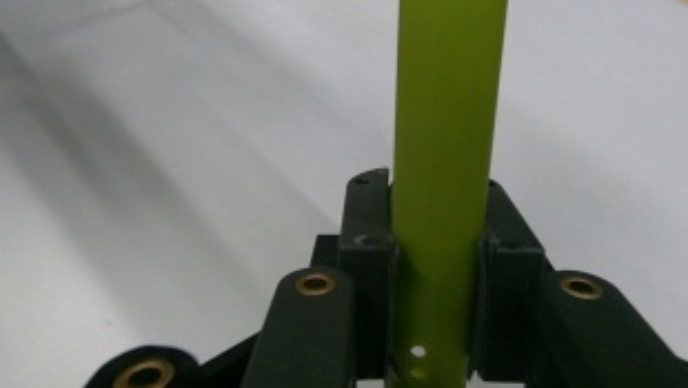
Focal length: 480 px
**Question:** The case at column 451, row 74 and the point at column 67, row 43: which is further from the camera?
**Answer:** The point at column 67, row 43.

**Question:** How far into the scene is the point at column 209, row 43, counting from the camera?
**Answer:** Roughly 24.9 centimetres.

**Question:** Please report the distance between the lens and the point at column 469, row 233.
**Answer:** Roughly 7.6 centimetres.

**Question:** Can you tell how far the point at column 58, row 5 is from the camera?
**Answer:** Roughly 26.6 centimetres.

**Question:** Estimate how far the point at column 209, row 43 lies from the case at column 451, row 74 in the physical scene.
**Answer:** Roughly 21.0 centimetres.

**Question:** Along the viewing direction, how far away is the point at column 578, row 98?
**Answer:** Roughly 23.0 centimetres.

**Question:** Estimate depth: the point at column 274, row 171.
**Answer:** Roughly 19.9 centimetres.

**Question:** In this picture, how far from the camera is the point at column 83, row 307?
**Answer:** Roughly 16.4 centimetres.

